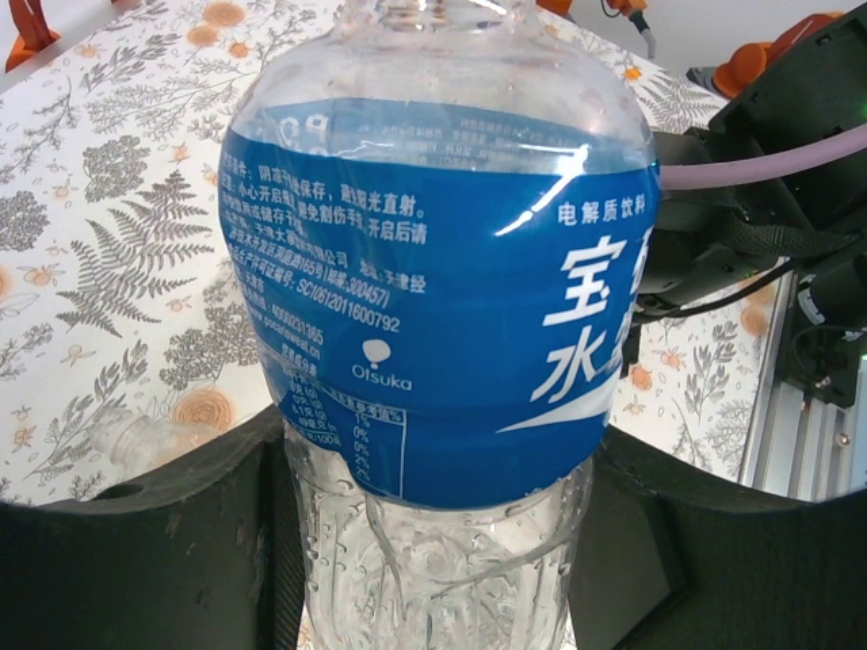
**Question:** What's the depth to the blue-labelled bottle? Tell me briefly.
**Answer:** The blue-labelled bottle lies at roughly 5.6 cm from the camera.

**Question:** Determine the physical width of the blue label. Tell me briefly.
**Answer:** The estimated width of the blue label is 5.3 cm.

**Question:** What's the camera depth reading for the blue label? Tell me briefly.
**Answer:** From the lens, the blue label is about 6.0 cm away.

